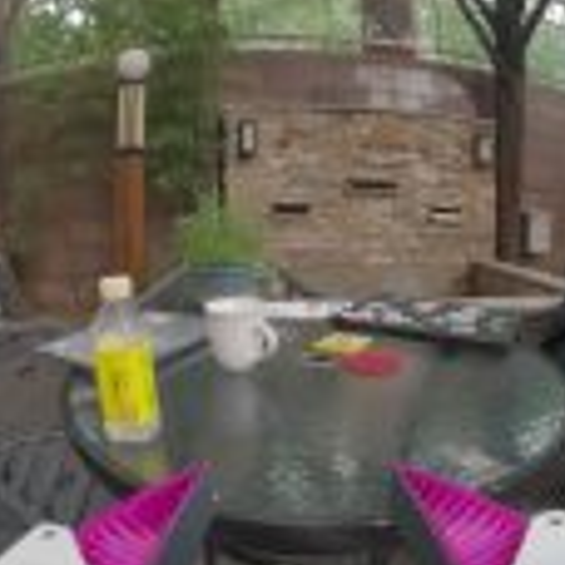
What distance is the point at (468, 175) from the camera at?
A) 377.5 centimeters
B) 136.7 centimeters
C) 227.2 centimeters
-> A
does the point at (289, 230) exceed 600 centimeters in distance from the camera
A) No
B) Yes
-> A
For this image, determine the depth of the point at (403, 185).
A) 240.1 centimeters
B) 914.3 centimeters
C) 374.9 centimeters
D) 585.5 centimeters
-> C
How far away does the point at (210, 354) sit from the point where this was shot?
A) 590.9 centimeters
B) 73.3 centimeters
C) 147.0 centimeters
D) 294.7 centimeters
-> B
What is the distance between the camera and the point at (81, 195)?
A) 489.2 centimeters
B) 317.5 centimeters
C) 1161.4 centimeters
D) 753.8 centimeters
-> B
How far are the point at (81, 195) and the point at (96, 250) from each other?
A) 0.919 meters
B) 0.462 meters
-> B
